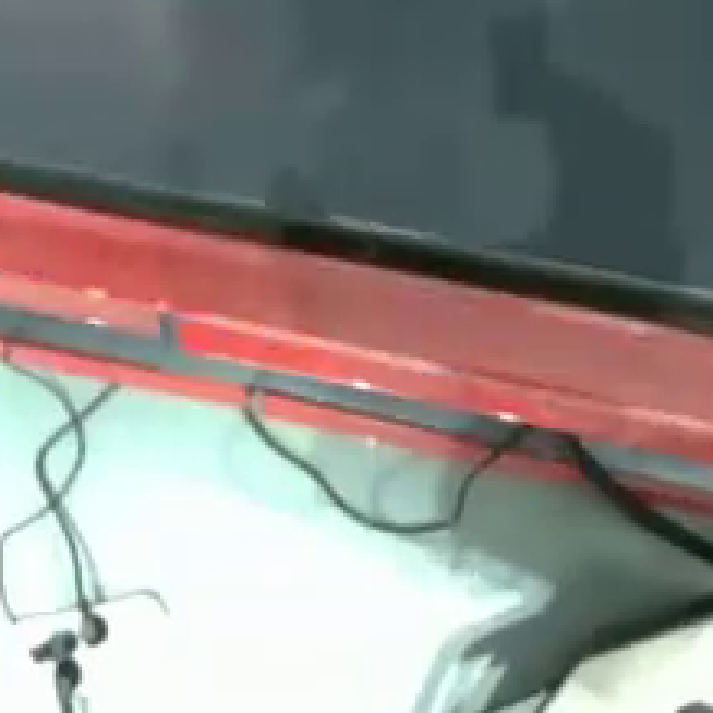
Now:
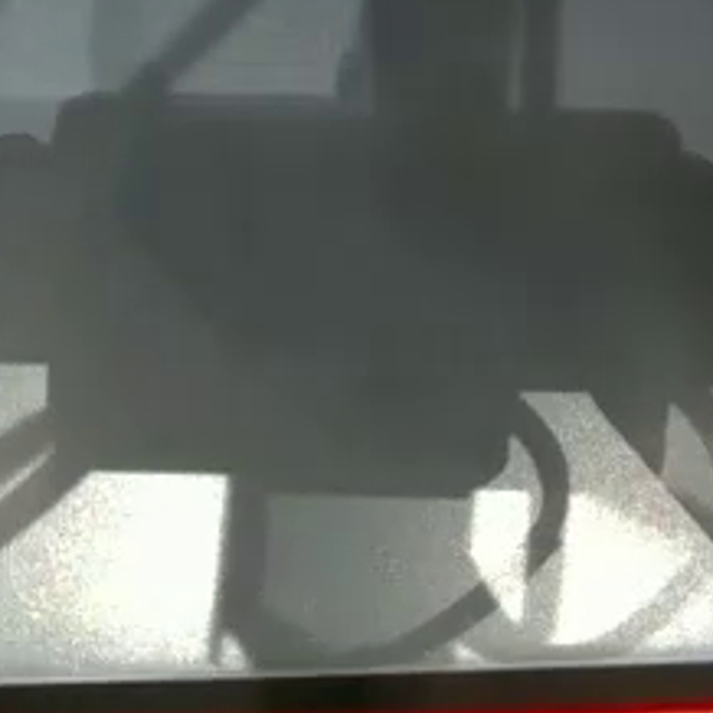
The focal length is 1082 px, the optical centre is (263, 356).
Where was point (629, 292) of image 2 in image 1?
out of view
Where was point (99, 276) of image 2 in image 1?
out of view
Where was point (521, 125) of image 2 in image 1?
out of view
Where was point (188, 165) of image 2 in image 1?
out of view
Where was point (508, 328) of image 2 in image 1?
out of view
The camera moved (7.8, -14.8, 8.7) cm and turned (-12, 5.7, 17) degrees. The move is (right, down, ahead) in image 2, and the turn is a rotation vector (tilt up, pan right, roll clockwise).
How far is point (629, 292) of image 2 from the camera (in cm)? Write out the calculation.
Same point in image 1: out of view, so can't triangulate
Depth by eye ≈ 16.3 cm
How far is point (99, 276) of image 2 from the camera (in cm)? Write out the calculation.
Same point in image 1: out of view, so can't triangulate
Depth by eye ≈ 16.5 cm
